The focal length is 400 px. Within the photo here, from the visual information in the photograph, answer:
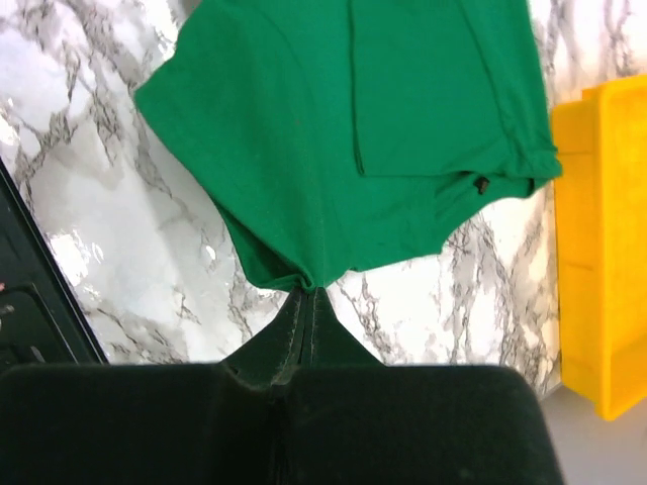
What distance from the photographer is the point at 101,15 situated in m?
0.243

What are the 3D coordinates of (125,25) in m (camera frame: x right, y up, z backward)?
(-0.127, 0.139, -0.249)

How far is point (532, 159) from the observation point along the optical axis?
1.247ft

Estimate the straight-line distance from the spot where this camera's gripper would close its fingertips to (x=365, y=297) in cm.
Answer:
21.4

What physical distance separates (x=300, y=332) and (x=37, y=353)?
0.793 feet

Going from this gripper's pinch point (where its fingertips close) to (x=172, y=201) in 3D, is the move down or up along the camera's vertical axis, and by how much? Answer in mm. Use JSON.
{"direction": "up", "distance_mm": 50}

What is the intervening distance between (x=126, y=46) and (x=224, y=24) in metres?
0.065

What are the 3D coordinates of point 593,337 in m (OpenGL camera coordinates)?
(0.295, -0.103, -0.433)

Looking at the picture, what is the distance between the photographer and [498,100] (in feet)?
1.182

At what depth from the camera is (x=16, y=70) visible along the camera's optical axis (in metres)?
0.230

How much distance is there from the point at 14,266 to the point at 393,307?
0.291 meters

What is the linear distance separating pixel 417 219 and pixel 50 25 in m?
0.290

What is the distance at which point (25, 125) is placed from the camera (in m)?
0.236

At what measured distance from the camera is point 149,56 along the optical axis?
25.7 centimetres

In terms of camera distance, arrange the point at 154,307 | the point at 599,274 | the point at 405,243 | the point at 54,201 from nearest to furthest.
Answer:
1. the point at 54,201
2. the point at 154,307
3. the point at 405,243
4. the point at 599,274

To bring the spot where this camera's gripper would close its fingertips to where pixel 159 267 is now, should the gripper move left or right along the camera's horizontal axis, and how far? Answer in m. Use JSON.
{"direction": "left", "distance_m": 0.113}

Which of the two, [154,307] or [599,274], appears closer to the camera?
[154,307]

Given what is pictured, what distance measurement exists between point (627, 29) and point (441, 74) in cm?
28.6

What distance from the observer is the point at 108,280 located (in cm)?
26.9

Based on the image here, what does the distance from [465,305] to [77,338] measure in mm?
344

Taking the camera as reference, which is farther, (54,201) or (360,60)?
(360,60)

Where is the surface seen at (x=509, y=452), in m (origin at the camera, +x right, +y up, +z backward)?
(0.014, -0.016, -0.029)

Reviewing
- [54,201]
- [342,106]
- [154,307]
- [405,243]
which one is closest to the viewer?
[54,201]

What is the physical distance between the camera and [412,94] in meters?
0.326

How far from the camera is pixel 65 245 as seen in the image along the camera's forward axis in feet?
0.836

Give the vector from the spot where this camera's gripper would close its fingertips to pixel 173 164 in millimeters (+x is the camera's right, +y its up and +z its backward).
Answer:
(-100, 75, -125)
